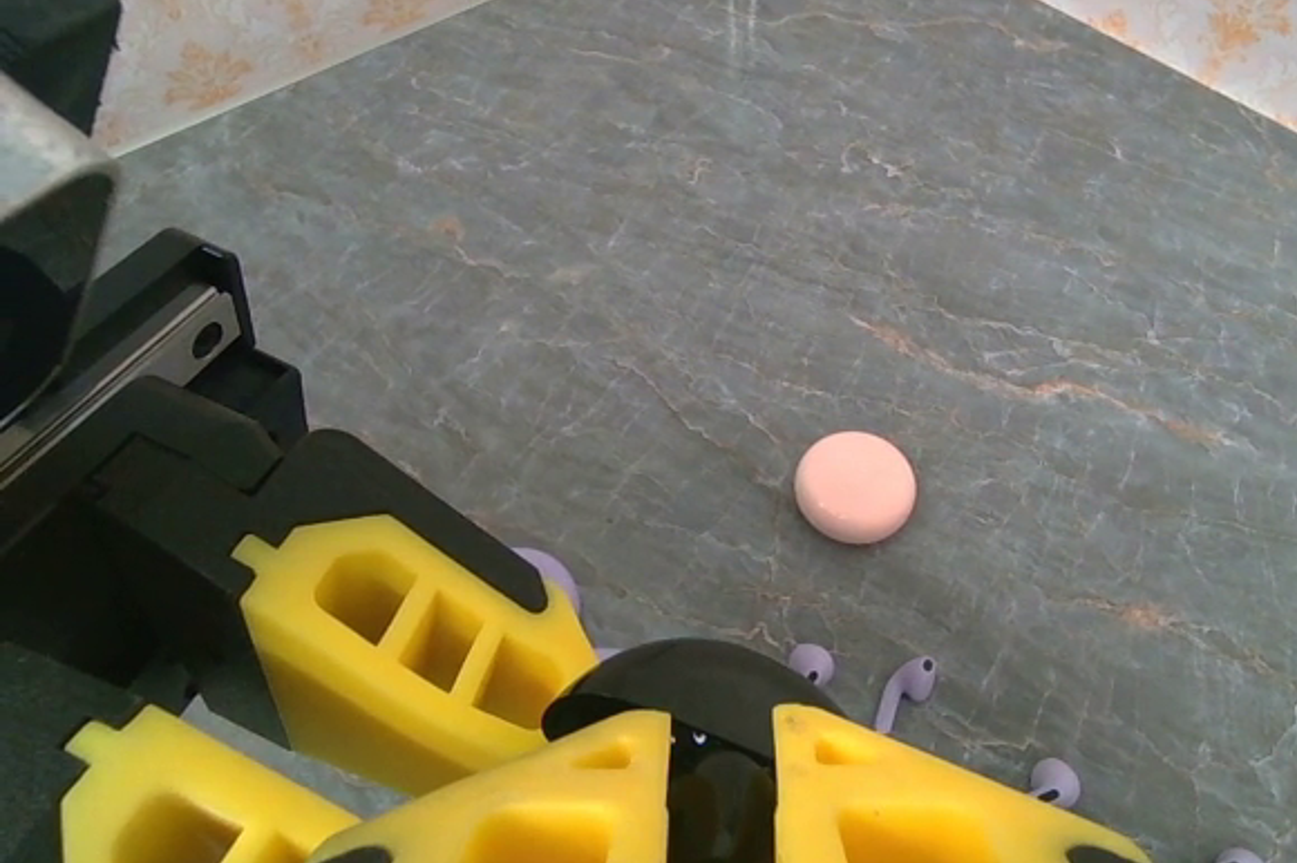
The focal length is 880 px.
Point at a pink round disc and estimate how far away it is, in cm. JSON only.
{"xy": [853, 479], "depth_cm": 35.5}
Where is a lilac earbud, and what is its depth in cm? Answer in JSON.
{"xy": [911, 685], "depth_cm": 31.8}
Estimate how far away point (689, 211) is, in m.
0.473
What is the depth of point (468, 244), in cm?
45.5
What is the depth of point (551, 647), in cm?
12.0
